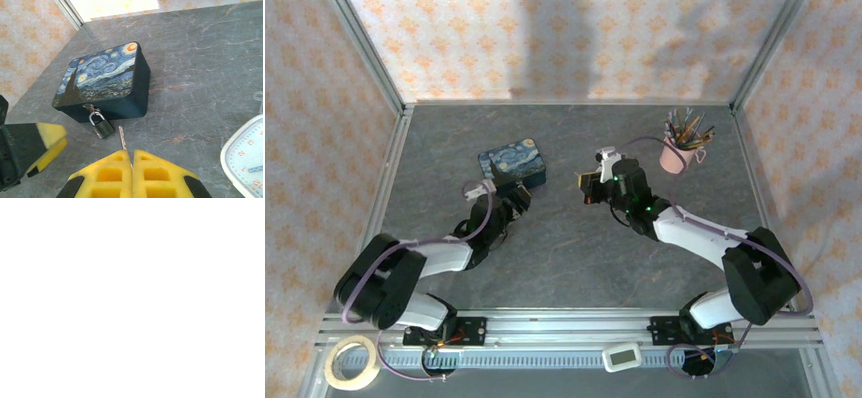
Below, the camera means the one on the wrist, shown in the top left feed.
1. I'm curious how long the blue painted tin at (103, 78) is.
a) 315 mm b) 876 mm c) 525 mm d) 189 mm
d) 189 mm
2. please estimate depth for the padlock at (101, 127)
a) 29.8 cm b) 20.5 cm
a) 29.8 cm
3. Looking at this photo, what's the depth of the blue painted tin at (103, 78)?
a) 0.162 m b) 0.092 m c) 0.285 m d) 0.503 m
c) 0.285 m
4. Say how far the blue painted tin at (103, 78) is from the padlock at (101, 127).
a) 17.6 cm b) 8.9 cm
b) 8.9 cm
